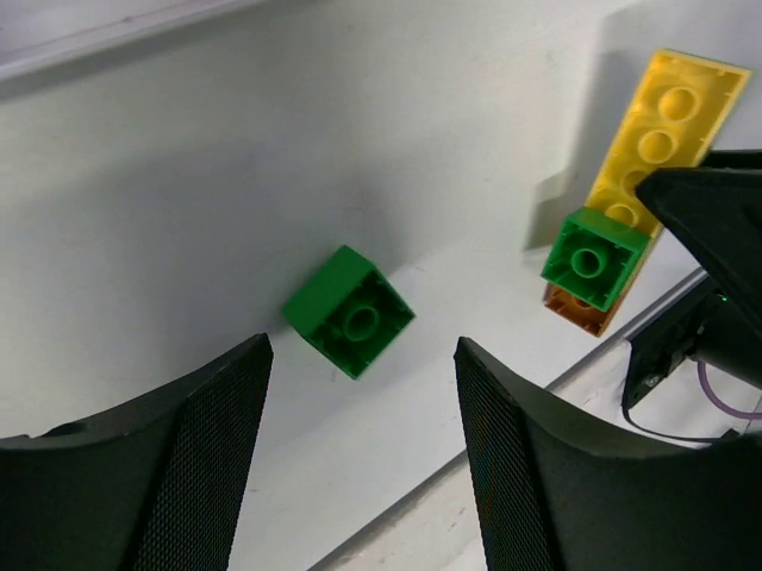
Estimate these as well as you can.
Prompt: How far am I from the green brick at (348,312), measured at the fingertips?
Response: About 0.5 inches

